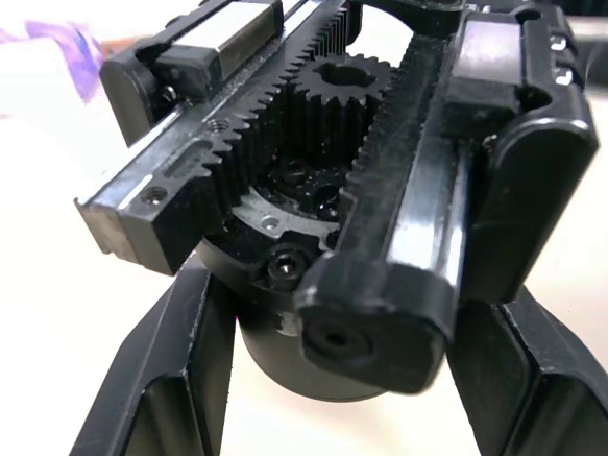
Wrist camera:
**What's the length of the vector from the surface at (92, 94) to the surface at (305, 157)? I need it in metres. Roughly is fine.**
Approx. 0.41 m

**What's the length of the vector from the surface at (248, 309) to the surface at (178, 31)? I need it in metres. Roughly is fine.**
Approx. 0.05 m

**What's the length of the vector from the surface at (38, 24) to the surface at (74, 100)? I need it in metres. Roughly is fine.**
Approx. 0.08 m

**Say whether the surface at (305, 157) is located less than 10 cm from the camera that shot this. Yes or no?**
Yes

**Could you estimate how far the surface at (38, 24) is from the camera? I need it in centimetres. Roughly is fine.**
Approx. 38 cm

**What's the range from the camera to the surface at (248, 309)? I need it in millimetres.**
Approx. 76 mm

